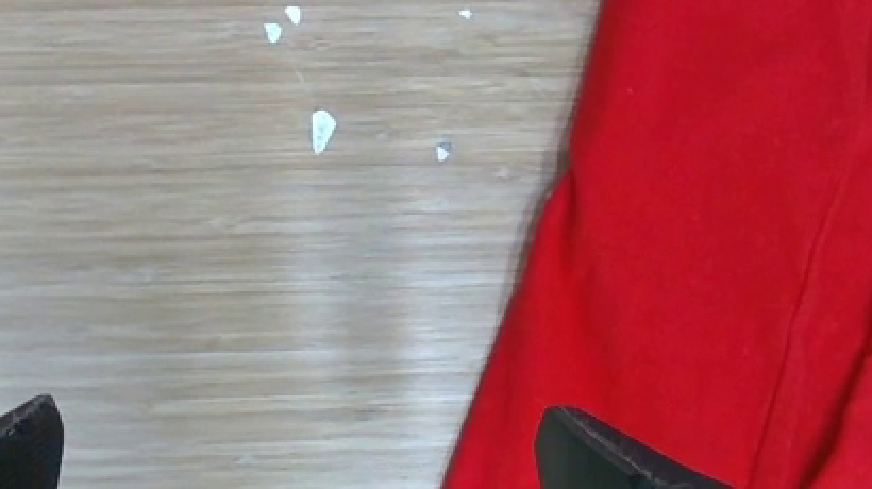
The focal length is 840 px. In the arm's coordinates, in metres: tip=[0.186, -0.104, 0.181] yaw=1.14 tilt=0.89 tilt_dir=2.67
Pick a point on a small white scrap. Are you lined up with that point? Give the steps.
Small white scrap: at (320, 132)
Where the gripper would land if lowered straight down: (291, 376)
Gap right in the picture ≈ 0.010 m
Gap up in the picture ≈ 0.093 m
Picture right, in the arm's axes = (cos(yaw), sin(yaw)) = (cos(1.14), sin(1.14)) = (0.418, 0.909)
Picture up, in the arm's axes = (-sin(yaw), cos(yaw)) = (-0.909, 0.418)
Move = gap right × picture right + gap up × picture up = 0.010 × (0.418, 0.909) + 0.093 × (-0.909, 0.418) = (-0.080, 0.048) m
Target = tip + move = (0.186, -0.104) + (-0.080, 0.048) = (0.106, -0.056) m
Length of the move = √((-0.080)² + 0.048²) = 0.093 m
Lined up (within 0.02 m)? 0.093 ≥ 0.02, so no
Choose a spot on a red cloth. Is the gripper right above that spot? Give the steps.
Red cloth: at (760, 285)
Where the gripper would land if lowered straight down: (291, 376)
Gap right in the picture ≈ 0.180 m
Gap up in the picture ≈ 0.034 m
Picture right, in the arm's axes = (cos(yaw), sin(yaw)) = (cos(1.14), sin(1.14)) = (0.418, 0.909)
Picture up, in the arm's axes = (-sin(yaw), cos(yaw)) = (-0.909, 0.418)
Move = gap right × picture right + gap up × picture up = 0.180 × (0.418, 0.909) + 0.034 × (-0.909, 0.418) = (0.044, 0.178) m
Target = tip + move = (0.186, -0.104) + (0.044, 0.178) = (0.230, 0.074) m
Length of the move = √(0.044² + 0.178²) = 0.183 m
Lined up (within 0.02 m)? 0.183 ≥ 0.02, so no
